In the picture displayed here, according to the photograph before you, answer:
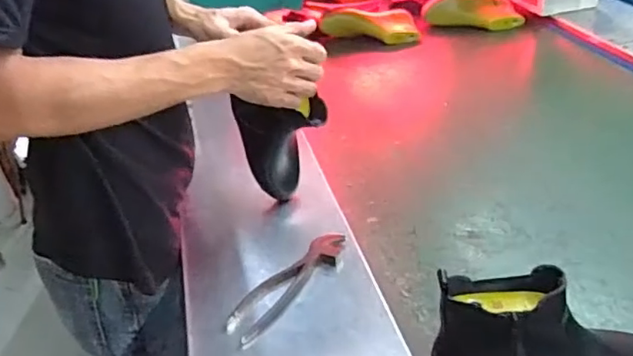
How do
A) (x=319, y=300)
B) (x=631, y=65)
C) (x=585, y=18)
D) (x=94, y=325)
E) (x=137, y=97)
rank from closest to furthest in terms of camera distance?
(x=137, y=97)
(x=319, y=300)
(x=94, y=325)
(x=631, y=65)
(x=585, y=18)

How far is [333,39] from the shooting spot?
148.7cm

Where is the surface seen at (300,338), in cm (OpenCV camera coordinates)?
(-1.9, 18.1, 65.9)

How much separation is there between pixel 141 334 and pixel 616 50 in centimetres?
119.5

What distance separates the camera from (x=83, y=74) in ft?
1.717

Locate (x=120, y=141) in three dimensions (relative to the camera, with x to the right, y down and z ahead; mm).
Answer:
(-226, -43, 647)

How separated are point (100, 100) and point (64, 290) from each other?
0.334 metres

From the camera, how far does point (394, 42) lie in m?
1.440

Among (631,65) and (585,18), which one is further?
(585,18)

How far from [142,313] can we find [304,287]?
220mm

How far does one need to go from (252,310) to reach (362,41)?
96.5cm

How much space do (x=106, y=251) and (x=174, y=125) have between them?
17.9cm

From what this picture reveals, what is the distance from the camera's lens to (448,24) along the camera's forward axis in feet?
4.979

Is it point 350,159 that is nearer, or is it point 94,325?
point 94,325

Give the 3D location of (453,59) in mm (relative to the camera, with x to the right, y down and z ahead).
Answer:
(365, -317, 1497)

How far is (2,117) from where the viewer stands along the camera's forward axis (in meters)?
0.521

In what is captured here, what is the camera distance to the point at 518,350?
0.550 m

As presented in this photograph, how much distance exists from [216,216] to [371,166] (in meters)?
0.298

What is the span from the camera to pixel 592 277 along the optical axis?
29.47 inches

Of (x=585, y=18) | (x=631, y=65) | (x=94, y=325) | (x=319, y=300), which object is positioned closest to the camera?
(x=319, y=300)

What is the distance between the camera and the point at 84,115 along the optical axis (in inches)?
21.87

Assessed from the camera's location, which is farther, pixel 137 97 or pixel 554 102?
pixel 554 102

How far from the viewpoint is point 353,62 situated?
4.417 ft
